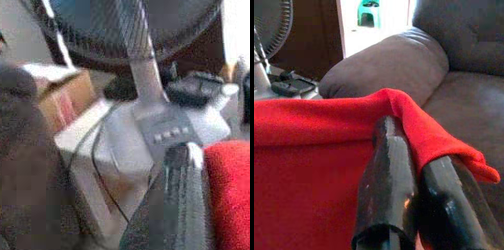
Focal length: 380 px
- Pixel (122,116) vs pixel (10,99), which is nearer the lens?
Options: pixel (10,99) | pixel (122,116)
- pixel (10,99)
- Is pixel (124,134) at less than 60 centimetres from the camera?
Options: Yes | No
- No
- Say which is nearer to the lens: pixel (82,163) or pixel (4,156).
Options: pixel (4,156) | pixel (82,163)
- pixel (4,156)
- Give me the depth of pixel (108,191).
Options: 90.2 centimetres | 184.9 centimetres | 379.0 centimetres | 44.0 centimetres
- 90.2 centimetres
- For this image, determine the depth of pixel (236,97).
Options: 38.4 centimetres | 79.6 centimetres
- 79.6 centimetres
